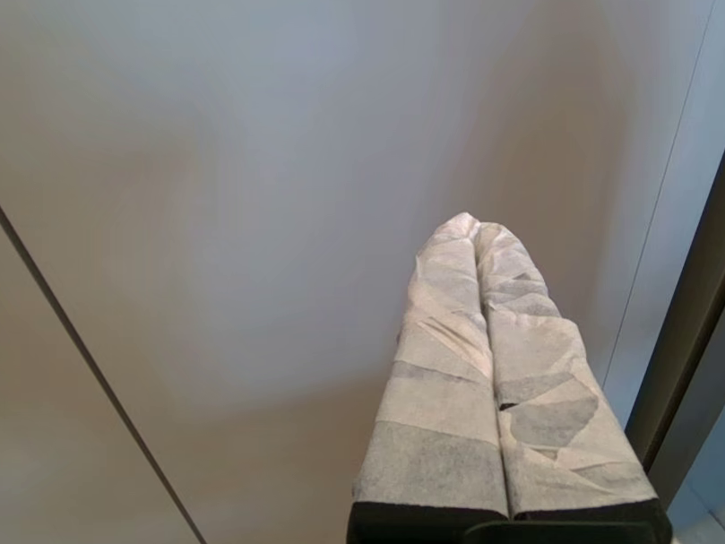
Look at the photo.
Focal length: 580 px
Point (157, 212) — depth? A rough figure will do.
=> 35 cm
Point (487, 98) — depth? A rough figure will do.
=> 37 cm
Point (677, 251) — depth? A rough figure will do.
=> 56 cm
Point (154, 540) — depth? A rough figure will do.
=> 56 cm
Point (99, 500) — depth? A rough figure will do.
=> 50 cm
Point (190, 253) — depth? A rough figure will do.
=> 38 cm
